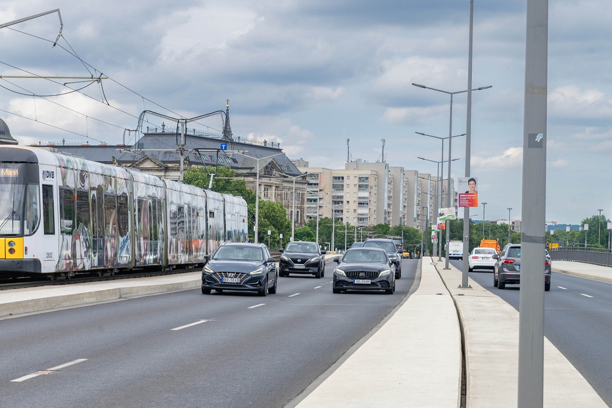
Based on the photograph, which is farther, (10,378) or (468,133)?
(468,133)

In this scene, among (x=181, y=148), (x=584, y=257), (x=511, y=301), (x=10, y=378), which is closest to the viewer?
(x=10, y=378)

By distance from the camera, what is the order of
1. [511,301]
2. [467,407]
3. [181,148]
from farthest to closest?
[181,148], [511,301], [467,407]

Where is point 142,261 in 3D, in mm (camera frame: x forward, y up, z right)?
(33636, -2126, -5990)

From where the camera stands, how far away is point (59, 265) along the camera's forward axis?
1009 inches

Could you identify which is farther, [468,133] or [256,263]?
[468,133]

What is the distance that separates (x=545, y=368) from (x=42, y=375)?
5.79m

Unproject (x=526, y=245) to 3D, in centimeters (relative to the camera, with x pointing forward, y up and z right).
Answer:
(617, -28, 149)

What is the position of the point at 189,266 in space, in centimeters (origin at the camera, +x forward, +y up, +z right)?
(4792, -327, -609)

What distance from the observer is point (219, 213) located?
4688 centimetres

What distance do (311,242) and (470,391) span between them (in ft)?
113

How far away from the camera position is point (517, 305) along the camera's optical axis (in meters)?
23.0

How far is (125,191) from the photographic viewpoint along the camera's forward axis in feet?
104

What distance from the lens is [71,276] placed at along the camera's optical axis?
28.5m

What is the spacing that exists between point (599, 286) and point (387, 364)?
98.3 ft

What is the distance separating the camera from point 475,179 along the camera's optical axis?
29241 mm

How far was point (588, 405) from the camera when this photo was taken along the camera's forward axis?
27.3 feet

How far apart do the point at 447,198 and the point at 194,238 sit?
1210 inches

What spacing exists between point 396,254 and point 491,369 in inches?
1293

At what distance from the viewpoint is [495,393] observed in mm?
8757

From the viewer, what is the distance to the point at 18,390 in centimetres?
890

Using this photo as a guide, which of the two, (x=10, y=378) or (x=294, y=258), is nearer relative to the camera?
(x=10, y=378)

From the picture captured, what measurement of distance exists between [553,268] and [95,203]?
43.0m
